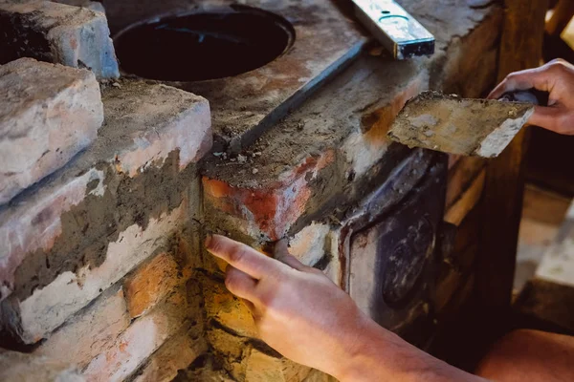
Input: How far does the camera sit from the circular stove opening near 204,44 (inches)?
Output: 59.1 in
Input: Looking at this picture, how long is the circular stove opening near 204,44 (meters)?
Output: 0.258 m
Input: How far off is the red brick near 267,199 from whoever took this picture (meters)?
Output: 1.121 m
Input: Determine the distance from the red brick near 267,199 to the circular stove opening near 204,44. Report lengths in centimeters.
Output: 45.1 cm
